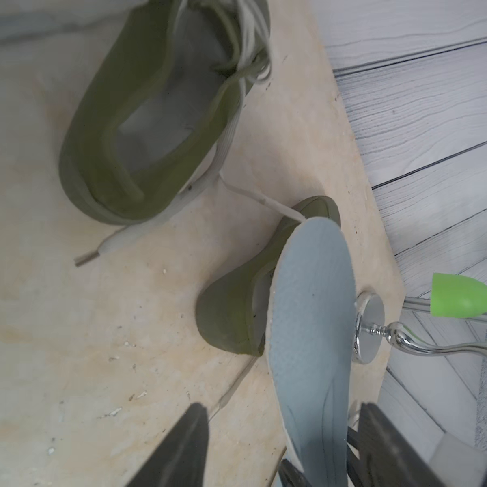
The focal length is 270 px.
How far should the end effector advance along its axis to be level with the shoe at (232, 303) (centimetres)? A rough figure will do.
14
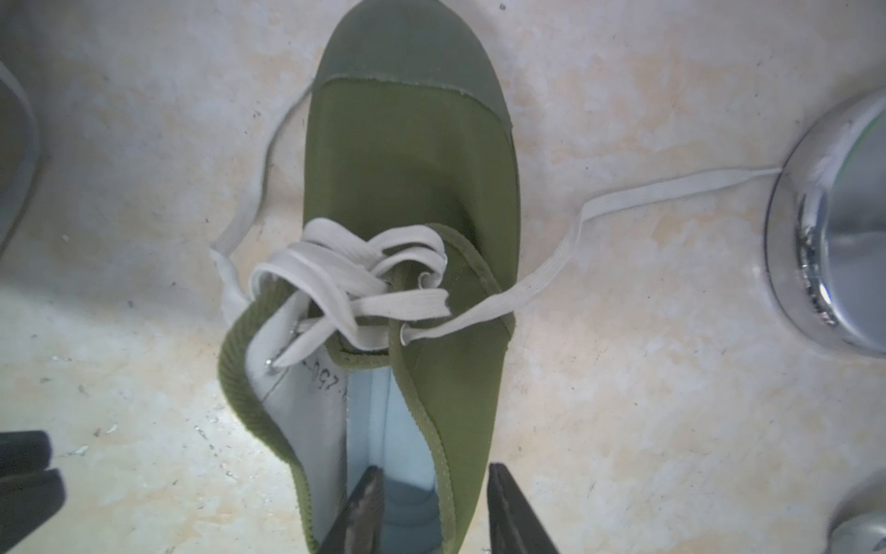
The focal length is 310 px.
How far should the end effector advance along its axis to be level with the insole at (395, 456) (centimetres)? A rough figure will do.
5
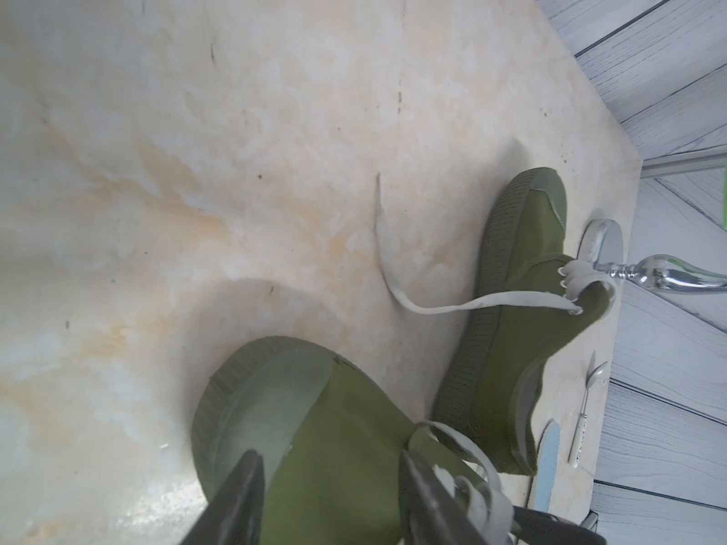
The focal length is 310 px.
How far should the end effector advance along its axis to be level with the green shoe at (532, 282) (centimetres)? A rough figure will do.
15
